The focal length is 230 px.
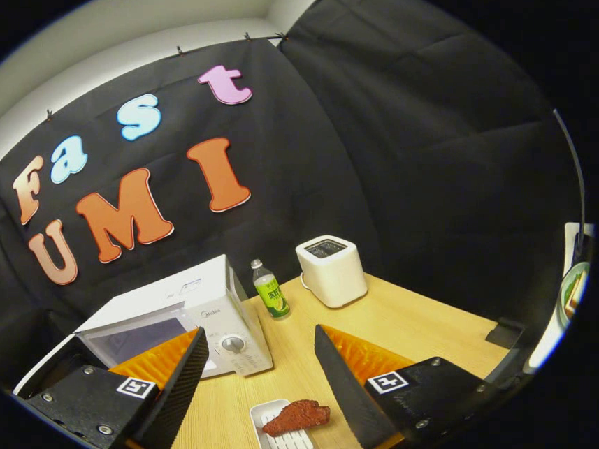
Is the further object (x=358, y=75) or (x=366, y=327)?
(x=358, y=75)

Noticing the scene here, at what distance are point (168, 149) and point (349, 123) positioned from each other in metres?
0.763

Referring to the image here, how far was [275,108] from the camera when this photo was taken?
2.763 feet

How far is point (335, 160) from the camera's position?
0.938 metres

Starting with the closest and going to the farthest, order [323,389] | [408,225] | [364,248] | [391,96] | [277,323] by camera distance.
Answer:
[323,389] → [277,323] → [391,96] → [408,225] → [364,248]

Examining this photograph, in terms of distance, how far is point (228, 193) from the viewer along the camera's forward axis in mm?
787

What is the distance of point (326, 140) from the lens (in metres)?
0.921

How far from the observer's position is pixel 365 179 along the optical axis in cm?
94.4

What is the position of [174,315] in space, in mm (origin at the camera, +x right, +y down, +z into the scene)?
(-211, 182, 308)

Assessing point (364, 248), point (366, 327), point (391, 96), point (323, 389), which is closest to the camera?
point (323, 389)

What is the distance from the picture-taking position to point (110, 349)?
0.986 ft

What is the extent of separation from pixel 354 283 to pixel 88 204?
0.976 m

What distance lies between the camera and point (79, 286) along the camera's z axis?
0.547m

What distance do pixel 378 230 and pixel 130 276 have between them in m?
1.099

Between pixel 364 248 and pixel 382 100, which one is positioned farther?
pixel 364 248

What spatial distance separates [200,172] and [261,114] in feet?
1.283

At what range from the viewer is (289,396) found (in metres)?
0.276

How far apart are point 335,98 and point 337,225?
0.660 metres

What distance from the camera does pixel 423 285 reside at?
848 millimetres

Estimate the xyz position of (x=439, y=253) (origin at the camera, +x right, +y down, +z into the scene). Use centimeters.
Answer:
(56.3, 12.2, 74.1)

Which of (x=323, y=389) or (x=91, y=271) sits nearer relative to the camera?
(x=323, y=389)

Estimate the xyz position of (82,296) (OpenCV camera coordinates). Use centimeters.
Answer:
(-91.8, 36.0, 55.2)

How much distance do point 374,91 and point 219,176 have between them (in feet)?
2.379
